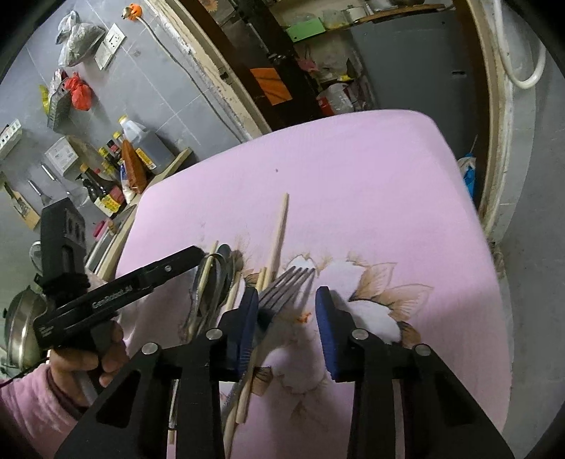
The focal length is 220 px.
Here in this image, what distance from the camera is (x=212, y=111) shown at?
0.505m

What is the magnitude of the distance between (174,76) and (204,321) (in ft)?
2.024

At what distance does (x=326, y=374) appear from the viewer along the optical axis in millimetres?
96

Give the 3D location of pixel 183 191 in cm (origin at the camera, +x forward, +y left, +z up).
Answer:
(29.8, 15.2, 7.1)

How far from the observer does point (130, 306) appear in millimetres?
222

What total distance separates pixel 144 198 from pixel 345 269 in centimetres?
38.4

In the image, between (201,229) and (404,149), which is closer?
(404,149)

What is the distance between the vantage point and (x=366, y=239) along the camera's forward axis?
0.132m

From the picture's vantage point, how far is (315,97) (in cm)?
113.4

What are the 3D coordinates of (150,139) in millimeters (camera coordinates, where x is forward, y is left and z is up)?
(532, 416, 309)

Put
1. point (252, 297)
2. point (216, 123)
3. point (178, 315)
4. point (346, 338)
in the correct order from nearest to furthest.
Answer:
1. point (346, 338)
2. point (252, 297)
3. point (178, 315)
4. point (216, 123)

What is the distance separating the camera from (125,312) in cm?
21.4

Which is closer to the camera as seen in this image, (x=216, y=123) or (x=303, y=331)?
(x=303, y=331)

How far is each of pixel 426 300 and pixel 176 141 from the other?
75.9 centimetres

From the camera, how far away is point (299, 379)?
0.331ft

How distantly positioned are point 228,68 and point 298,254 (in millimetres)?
559

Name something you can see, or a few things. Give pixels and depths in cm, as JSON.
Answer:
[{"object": "forks", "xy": [290, 282], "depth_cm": 14.4}]

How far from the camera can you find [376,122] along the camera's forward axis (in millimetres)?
187
